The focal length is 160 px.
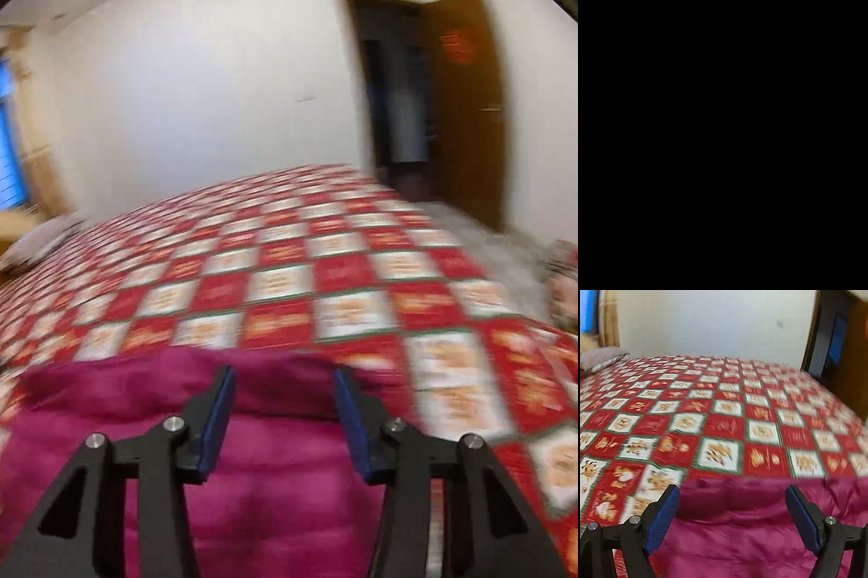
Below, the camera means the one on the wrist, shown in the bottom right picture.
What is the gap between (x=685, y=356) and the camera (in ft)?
3.842

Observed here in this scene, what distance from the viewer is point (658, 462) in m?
0.294

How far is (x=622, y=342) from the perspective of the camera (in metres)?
1.553

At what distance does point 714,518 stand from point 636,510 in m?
0.131

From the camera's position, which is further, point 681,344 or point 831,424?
point 681,344

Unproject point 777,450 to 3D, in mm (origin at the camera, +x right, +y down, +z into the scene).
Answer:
(120, 36, 353)

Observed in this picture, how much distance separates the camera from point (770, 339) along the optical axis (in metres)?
1.814

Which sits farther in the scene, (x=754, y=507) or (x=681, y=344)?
(x=681, y=344)

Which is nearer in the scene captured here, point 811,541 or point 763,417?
point 811,541

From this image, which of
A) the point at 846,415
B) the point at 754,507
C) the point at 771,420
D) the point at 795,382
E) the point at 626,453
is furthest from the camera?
the point at 795,382

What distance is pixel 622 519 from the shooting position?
19.1 centimetres

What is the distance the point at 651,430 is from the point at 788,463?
0.333 m

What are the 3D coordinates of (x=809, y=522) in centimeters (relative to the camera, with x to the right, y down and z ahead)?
(4.5, 4.7, 6.8)

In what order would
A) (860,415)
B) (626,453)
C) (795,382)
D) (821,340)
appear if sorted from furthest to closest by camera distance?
(821,340) > (860,415) > (795,382) > (626,453)

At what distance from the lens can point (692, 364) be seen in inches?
36.96

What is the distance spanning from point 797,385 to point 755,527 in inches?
30.62

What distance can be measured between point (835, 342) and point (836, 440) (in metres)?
4.181

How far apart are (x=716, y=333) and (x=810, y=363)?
2.871 m

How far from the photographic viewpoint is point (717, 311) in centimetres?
159.0

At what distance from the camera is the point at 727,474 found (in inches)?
11.40

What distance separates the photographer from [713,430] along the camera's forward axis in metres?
0.387

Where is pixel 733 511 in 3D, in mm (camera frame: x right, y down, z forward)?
(11, 96, 186)

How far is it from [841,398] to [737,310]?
2.073 meters
